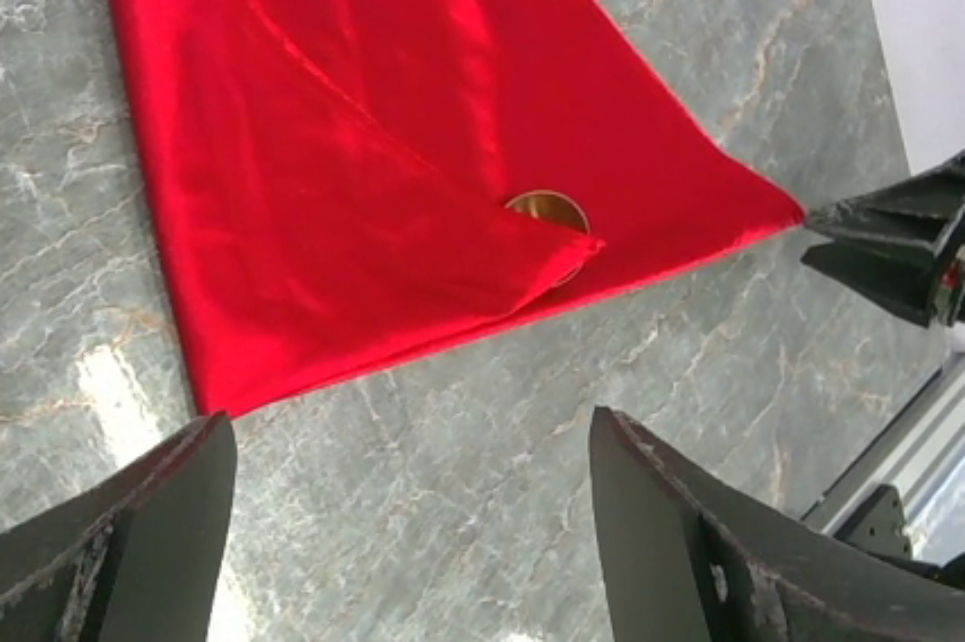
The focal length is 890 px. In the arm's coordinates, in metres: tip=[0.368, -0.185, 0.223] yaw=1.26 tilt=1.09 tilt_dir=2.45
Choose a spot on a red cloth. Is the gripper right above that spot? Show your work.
Red cloth: pixel (364, 62)
Spot straight below the gripper: (76, 413)
Error right in the image ≈ 0.120 m
Error up in the image ≈ 0.157 m
Image right, in the arm's axes = (cos(yaw), sin(yaw)) = (cos(1.26), sin(1.26)) = (0.306, 0.952)
Image up, in the arm's axes = (-sin(yaw), cos(yaw)) = (-0.952, 0.306)
Move = error right × image right + error up × image up = 0.120 × (0.306, 0.952) + 0.157 × (-0.952, 0.306) = (-0.113, 0.162) m
Goal = tip + move = (0.368, -0.185) + (-0.113, 0.162) = (0.255, -0.023) m
Length of the move = √((-0.113)² + 0.162²) = 0.198 m
Lined up (within 0.02 m)? 0.198 ≥ 0.02, so no
